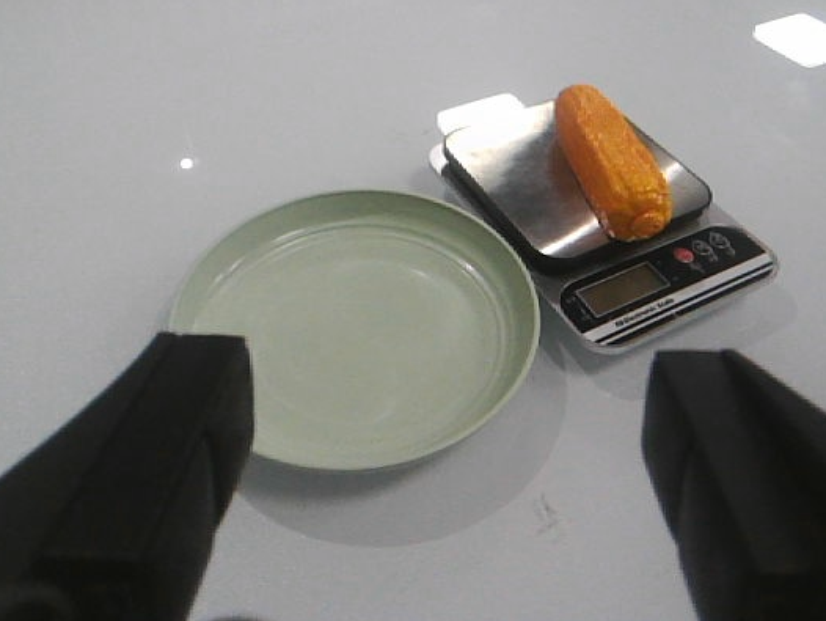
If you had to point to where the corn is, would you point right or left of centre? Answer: right
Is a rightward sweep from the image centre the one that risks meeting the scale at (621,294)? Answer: yes
